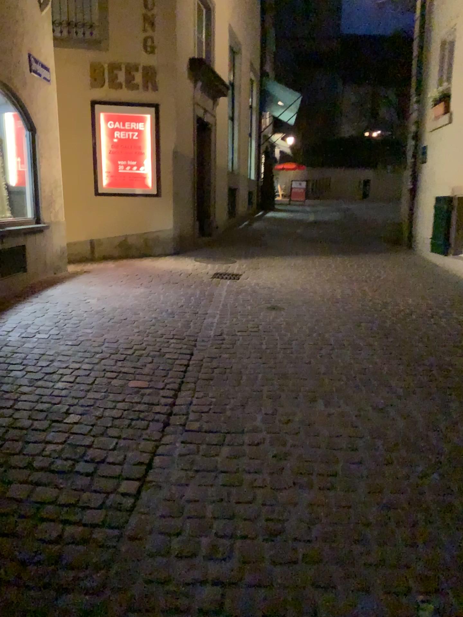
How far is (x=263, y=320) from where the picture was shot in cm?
470

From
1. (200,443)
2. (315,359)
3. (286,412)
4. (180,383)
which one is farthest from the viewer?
(315,359)

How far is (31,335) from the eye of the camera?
3.95 m

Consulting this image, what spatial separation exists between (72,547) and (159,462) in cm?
62

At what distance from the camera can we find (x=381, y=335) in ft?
13.9

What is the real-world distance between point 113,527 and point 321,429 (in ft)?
3.94

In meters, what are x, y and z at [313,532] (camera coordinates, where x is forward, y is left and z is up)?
(1.90, -0.31, -0.86)

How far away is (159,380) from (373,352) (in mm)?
1647

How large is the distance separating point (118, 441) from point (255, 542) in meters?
0.95

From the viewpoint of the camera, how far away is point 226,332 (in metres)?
4.33

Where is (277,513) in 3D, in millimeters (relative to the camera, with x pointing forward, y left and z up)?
(2018, -185, -837)

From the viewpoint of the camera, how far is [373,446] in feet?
8.22

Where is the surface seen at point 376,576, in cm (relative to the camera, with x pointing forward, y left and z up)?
(169, -48, -91)

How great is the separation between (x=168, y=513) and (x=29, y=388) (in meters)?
1.43

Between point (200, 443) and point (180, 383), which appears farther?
point (180, 383)

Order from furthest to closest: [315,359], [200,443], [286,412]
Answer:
[315,359] > [286,412] > [200,443]

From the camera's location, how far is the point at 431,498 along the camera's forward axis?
2.10 m

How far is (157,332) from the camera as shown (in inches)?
165

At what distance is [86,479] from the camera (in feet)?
7.23

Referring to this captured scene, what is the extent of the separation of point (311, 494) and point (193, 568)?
2.05 feet

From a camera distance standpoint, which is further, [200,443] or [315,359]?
[315,359]

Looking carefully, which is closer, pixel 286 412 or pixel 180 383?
pixel 286 412

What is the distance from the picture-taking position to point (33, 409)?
9.07 ft
